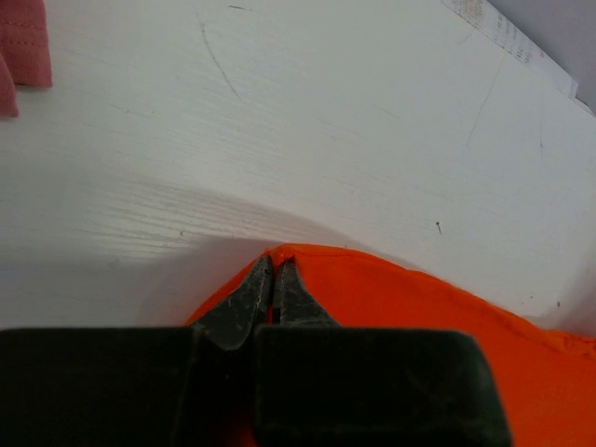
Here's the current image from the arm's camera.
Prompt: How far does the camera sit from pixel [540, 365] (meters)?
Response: 0.345 meters.

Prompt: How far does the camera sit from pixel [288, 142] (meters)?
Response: 0.206 meters.

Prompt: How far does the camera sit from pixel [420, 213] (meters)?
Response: 0.262 meters.

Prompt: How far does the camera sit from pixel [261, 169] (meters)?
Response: 0.198 meters.

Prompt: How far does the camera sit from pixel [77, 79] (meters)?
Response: 0.153 meters.

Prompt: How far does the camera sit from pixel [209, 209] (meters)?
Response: 0.183 meters.

